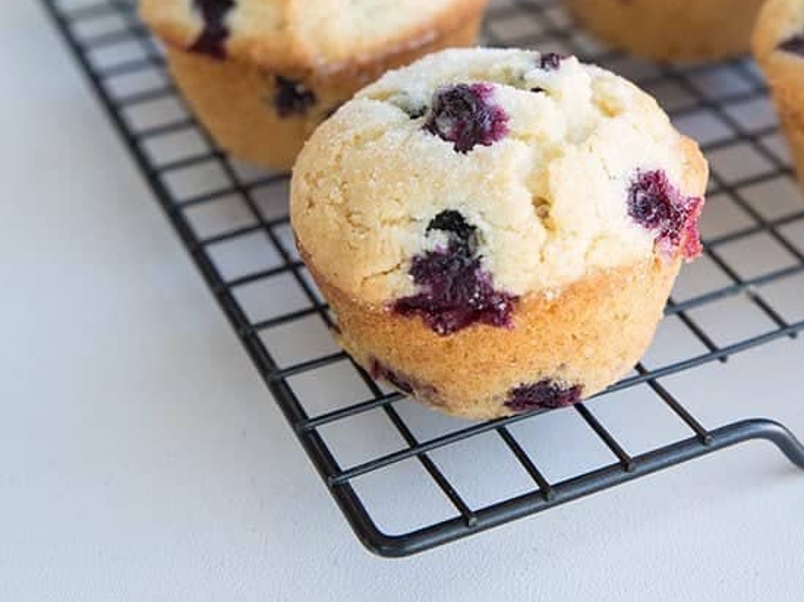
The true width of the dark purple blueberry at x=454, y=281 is 2 centimeters.
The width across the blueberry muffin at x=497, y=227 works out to 7 centimeters.
